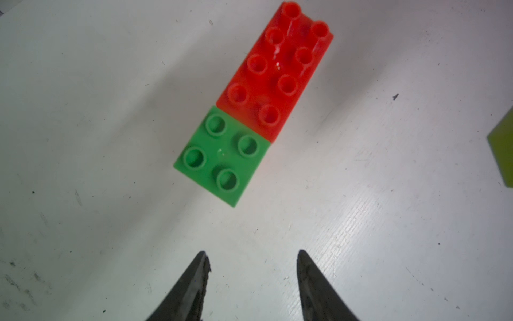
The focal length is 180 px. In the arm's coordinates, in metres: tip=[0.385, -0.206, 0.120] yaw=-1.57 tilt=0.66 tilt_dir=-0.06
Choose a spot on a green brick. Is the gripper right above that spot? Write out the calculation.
Green brick: pixel (223, 153)
Spot straight below the gripper: (249, 224)
Gap right in the image ≈ -0.014 m
Gap up in the image ≈ 0.049 m
Image right, in the arm's axes = (cos(yaw), sin(yaw)) = (cos(-1.57), sin(-1.57)) = (0.001, -1.000)
Image up, in the arm's axes = (-sin(yaw), cos(yaw)) = (1.000, 0.001)
Move = gap right * image right + gap up * image up = -0.014 * (0.001, -1.000) + 0.049 * (1.000, 0.001) = (0.049, 0.014) m
Goal = tip + move = (0.385, -0.206) + (0.049, 0.014) = (0.434, -0.192) m
Length of the move = sqrt(0.049^2 + 0.014^2) = 0.051 m
Lined up (within 0.02 m)? 0.051 >= 0.02, so no
